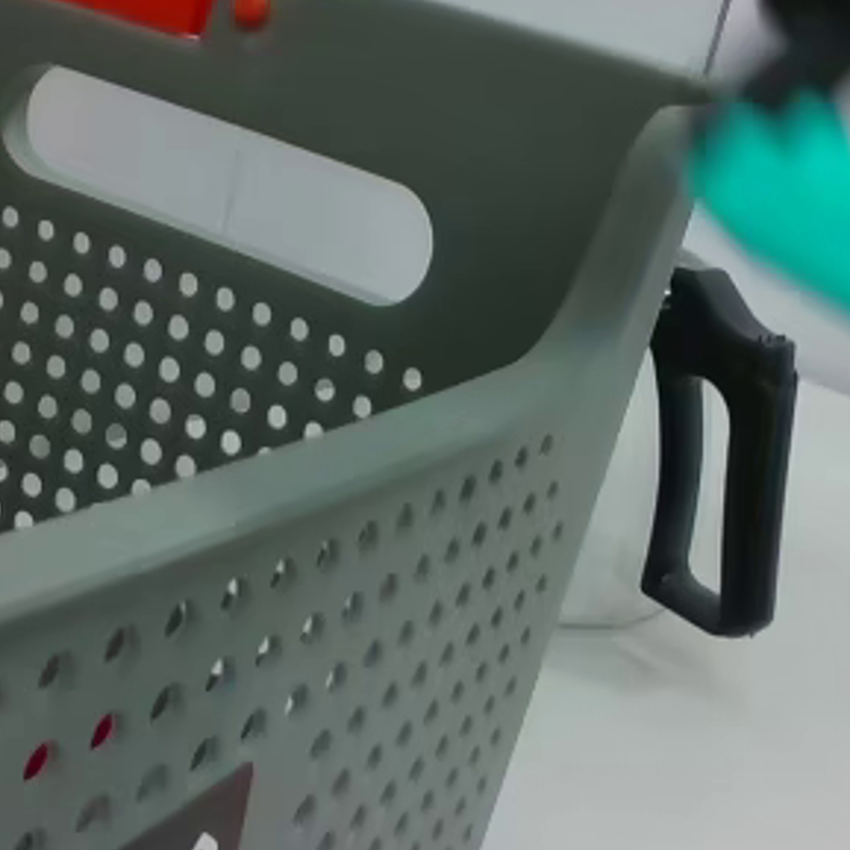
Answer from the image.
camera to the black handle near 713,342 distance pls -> The estimated depth of the black handle near 713,342 from the camera is 513 millimetres.
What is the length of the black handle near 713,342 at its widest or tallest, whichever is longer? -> The length of the black handle near 713,342 is about 105 millimetres.
